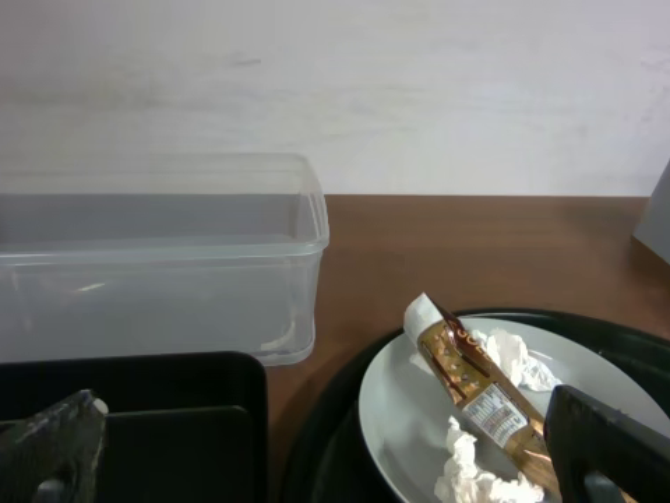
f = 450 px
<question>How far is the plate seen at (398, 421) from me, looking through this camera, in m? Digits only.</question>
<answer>0.293</answer>
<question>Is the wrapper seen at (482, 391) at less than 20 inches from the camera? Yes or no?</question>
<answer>yes</answer>
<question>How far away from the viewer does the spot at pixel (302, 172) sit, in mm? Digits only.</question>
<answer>437</answer>
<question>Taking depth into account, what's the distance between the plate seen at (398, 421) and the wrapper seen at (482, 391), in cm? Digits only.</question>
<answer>5.8</answer>
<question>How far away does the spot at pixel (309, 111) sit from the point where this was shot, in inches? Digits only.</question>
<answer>22.6</answer>
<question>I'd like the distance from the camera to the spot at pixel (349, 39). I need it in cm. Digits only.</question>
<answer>53.8</answer>
